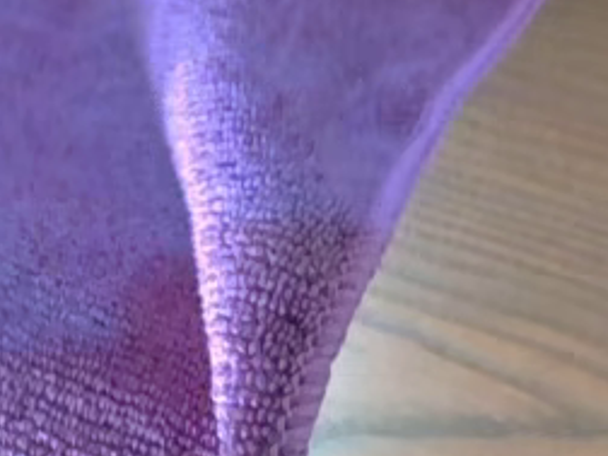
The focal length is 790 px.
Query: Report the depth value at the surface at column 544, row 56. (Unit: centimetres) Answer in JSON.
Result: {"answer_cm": 21.3}
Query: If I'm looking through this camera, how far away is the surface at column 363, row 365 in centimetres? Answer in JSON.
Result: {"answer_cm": 25.4}
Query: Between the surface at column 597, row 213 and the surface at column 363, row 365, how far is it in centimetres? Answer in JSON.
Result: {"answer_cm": 8.5}
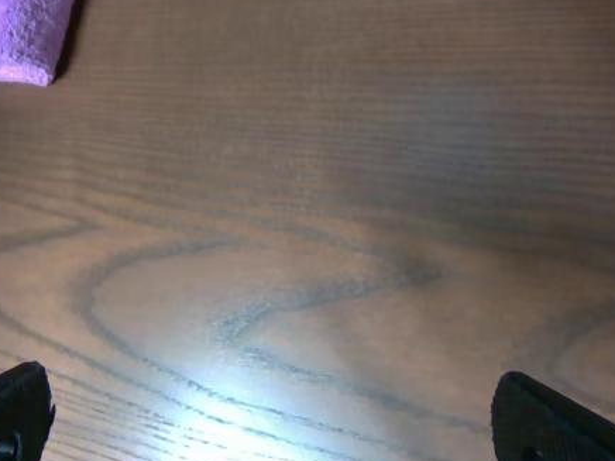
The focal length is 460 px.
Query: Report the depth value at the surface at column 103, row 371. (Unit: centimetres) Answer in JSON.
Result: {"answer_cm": 24.2}
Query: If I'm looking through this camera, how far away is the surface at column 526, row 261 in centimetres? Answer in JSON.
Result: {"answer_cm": 20.6}
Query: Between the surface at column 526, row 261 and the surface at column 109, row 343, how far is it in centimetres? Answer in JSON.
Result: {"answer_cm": 21.3}
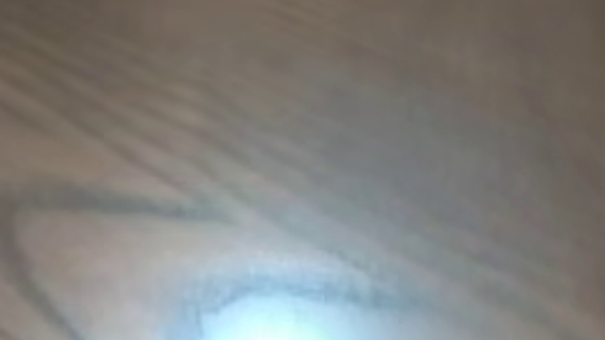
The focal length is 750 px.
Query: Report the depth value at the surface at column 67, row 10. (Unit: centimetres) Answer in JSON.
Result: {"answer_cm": 31.9}
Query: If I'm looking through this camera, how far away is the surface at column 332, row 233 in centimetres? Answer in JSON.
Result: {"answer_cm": 26.7}
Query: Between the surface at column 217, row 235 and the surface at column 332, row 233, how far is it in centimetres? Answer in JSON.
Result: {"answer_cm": 4.5}
